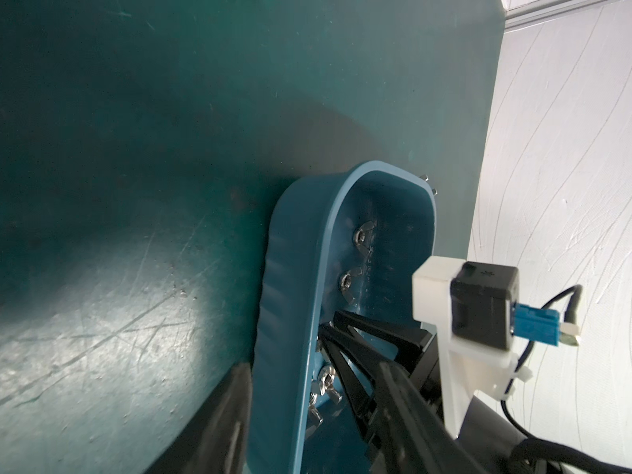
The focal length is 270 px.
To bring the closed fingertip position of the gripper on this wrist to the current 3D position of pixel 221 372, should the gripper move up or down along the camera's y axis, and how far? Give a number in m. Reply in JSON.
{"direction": "down", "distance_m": 0.034}

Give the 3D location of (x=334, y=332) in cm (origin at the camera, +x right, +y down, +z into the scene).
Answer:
(1.6, 7.7, 23.2)

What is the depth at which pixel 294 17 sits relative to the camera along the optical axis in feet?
0.568

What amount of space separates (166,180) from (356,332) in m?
0.187

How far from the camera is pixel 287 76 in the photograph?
0.578 feet

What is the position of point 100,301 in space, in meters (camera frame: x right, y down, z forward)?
(-0.098, 0.027, 0.121)

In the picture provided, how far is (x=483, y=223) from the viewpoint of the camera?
644 millimetres

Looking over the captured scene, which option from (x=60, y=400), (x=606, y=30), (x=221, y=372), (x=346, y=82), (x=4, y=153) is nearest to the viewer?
(x=4, y=153)

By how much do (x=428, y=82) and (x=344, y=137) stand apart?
191 millimetres

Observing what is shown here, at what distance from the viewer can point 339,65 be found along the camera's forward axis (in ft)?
0.693

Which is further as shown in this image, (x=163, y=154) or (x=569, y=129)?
(x=569, y=129)

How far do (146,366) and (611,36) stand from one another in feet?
2.824

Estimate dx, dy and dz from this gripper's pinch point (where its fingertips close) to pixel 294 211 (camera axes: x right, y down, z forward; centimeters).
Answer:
(-1.3, -6.3, 6.1)

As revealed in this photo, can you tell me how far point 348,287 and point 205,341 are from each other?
139 millimetres

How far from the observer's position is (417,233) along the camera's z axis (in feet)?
0.832

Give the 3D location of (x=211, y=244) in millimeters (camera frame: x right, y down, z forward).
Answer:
(-61, 4, 156)

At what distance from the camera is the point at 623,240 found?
50.3 centimetres

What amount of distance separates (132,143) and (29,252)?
0.055 m

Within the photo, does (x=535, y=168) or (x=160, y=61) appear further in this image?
(x=535, y=168)

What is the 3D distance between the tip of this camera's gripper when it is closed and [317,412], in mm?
172

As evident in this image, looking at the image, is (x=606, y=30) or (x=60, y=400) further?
(x=606, y=30)

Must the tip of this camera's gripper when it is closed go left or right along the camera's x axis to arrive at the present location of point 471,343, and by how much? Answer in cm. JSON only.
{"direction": "right", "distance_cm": 8.1}

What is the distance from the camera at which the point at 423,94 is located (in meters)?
0.329

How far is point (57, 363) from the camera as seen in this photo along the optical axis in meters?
0.114

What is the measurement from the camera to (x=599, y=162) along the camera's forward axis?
0.517 metres

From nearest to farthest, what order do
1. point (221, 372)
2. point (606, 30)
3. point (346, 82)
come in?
1. point (221, 372)
2. point (346, 82)
3. point (606, 30)

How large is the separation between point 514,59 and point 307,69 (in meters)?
0.663
